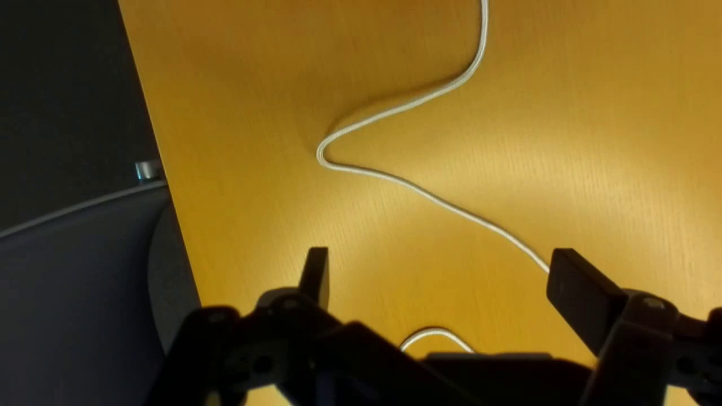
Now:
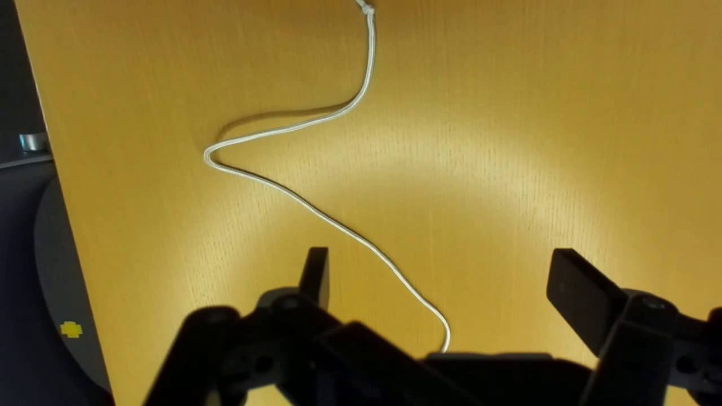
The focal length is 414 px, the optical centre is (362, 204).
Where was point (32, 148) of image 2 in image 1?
[147, 175]
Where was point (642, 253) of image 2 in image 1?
out of view
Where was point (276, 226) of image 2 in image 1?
[395, 223]
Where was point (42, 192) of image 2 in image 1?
[156, 221]
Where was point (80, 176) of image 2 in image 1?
[194, 196]
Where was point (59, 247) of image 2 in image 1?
[173, 280]
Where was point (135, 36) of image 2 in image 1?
[239, 42]
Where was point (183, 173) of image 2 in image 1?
[294, 178]
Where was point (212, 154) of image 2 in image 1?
[324, 152]
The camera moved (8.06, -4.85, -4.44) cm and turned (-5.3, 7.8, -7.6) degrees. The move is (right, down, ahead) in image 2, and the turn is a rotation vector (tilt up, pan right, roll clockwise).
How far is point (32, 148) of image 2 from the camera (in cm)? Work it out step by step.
In image 1: (147, 175)
Lens distortion: small
Corrected for the turn = (147, 175) rotated by (5.3, -7.8, 7.6) degrees = (75, 97)
Disparity in y = 97 - 148 = -51 px
Pixels from centre = 97 - 204 = -107 px
Depth = (focal length * move down - pixels from centre * move ahead) / disparity = (414 * (-4.85) - (-107) * (-4.44)) / (-51) = (-2007.9 - 475.08) / (-51) = -2482.98 / (-51) = 48.7 cm
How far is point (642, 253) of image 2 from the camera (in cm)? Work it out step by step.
In image 1: out of view, so can't triangulate
Depth by eye ≈ 53.1 cm
